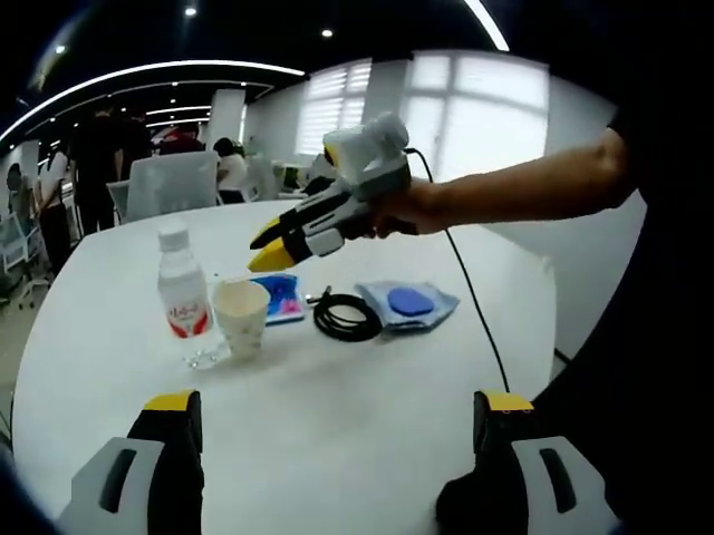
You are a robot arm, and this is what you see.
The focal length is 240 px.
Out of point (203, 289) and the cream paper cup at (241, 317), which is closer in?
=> Point (203, 289).
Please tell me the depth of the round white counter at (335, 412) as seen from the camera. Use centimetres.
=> 24.0 centimeters.
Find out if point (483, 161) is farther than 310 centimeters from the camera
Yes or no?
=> No.
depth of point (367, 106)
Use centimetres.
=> 273.3 centimeters.
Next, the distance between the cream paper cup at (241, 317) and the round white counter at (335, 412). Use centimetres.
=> 15.2 centimeters.
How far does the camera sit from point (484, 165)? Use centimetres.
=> 185.0 centimeters.
